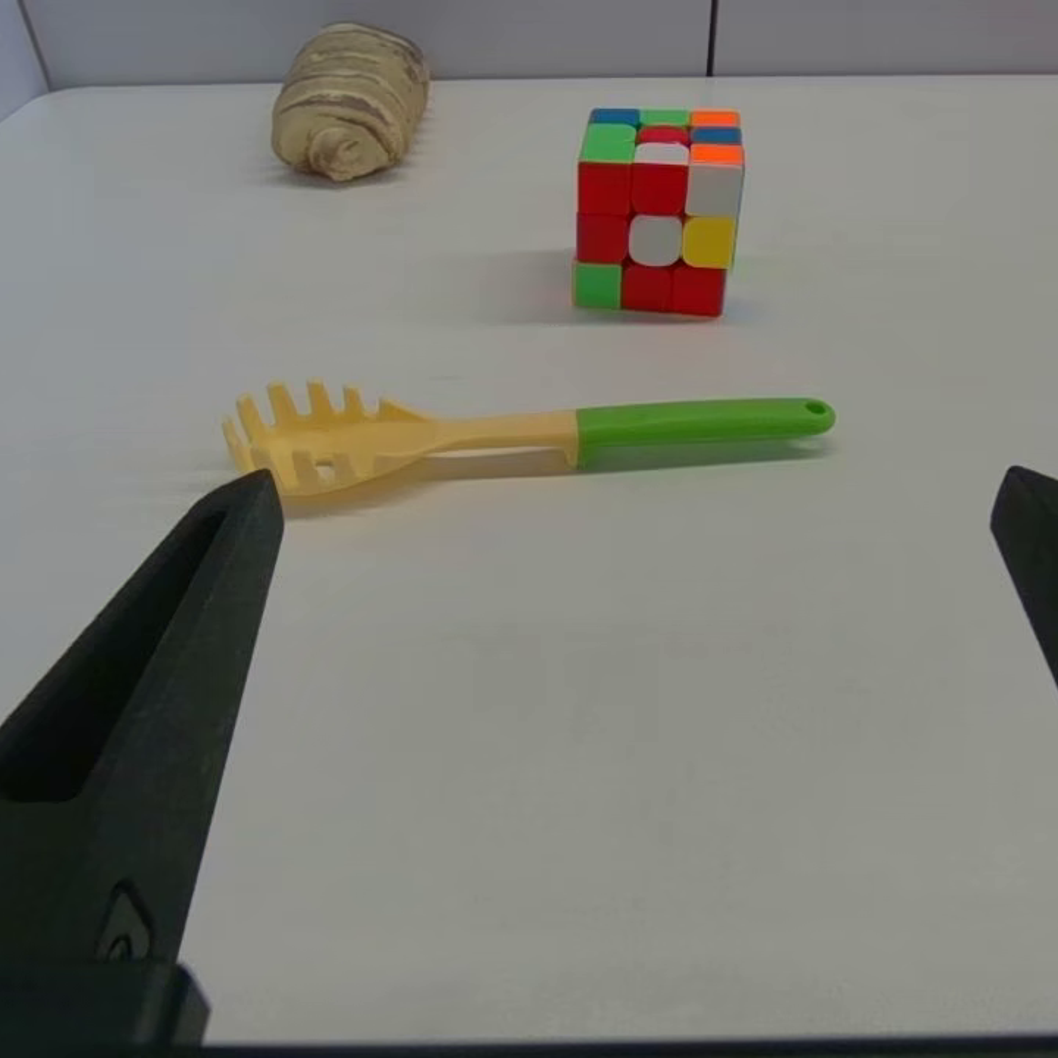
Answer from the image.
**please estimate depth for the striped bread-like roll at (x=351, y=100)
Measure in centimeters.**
43 centimeters.

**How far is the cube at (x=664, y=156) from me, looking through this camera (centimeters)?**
32 centimeters.

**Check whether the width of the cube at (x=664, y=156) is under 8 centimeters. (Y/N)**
Y.

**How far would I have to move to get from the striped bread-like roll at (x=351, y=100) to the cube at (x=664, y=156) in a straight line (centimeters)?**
19 centimeters.

